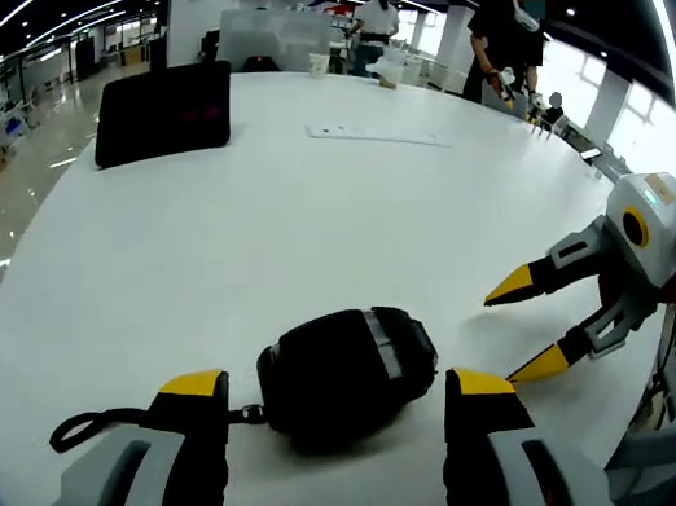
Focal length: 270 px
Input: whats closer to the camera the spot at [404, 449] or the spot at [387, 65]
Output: the spot at [404, 449]
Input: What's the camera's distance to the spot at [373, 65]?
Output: 757 millimetres
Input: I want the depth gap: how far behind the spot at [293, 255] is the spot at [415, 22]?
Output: 4346 millimetres
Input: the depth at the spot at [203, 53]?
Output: 3003 millimetres
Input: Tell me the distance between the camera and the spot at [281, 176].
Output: 325 millimetres
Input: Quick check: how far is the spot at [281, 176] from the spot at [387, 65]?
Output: 724 millimetres
